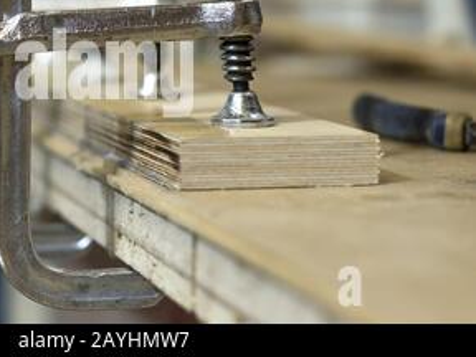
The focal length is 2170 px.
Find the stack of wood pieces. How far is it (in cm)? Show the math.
Pixel: (220, 147)
Opposite edges: (45, 124), (379, 164)
Size in pixels = √((379 − 45)² + (164 − 124)²) = 336 px
Physical size ≈ 16.1 cm
Distance from the camera = focal length × physical size / size in pixels = 2170 × 16.1 / 336 = 104.0 cm
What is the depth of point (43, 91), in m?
1.29
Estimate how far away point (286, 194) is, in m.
1.02
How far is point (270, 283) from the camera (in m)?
0.88
